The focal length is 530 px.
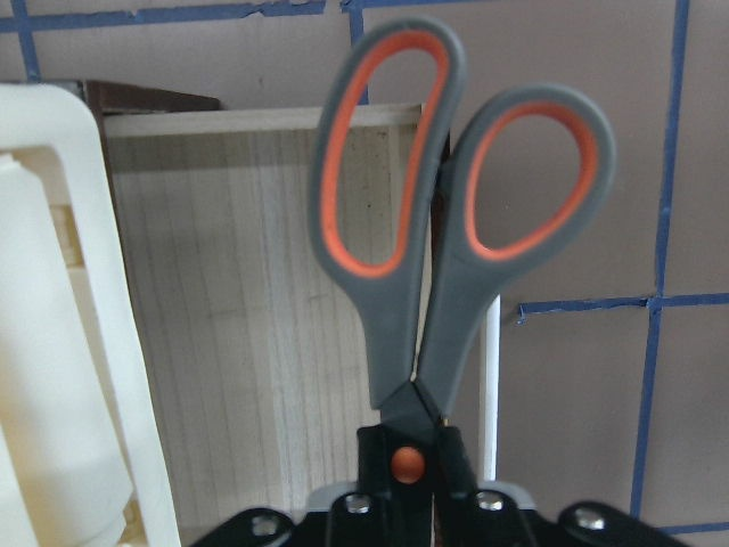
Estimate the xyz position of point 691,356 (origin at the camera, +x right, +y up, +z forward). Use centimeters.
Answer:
(28.4, -7.4, 46.3)

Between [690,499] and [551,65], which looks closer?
[551,65]

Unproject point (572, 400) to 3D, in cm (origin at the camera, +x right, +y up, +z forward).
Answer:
(18.2, -11.5, 47.2)

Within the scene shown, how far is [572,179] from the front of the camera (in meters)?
0.418

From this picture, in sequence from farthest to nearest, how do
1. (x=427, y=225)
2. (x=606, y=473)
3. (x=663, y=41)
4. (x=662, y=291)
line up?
(x=606, y=473)
(x=662, y=291)
(x=663, y=41)
(x=427, y=225)

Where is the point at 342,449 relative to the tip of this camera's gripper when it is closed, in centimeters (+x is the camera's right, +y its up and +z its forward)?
(-2.9, -5.5, 17.6)

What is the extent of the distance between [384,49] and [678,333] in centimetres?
43.0

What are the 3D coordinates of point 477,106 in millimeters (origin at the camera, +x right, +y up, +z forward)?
(82, 127, 402)

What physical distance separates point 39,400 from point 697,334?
487 mm

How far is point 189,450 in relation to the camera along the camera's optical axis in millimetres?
330

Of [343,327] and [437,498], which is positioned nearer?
[437,498]

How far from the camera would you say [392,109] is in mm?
239

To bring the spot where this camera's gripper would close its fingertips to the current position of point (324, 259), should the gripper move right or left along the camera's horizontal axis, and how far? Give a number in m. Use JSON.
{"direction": "left", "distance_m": 0.024}

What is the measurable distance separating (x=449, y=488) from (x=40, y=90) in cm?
17.4

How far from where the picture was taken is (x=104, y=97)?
213mm

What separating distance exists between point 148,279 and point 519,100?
23.8 centimetres

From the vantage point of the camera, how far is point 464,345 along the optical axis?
5.77 inches

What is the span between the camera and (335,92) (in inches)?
5.47

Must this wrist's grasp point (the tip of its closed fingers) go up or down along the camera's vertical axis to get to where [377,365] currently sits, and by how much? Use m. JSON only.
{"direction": "up", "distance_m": 0.032}

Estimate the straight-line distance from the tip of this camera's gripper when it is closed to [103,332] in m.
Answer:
0.117

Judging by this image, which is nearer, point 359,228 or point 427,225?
point 427,225

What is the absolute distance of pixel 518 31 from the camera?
0.387 m

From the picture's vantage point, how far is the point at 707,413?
1.571 feet

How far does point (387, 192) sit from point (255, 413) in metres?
0.158

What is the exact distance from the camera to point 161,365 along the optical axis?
0.314m

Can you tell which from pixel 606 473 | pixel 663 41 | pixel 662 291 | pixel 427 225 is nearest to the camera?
pixel 427 225
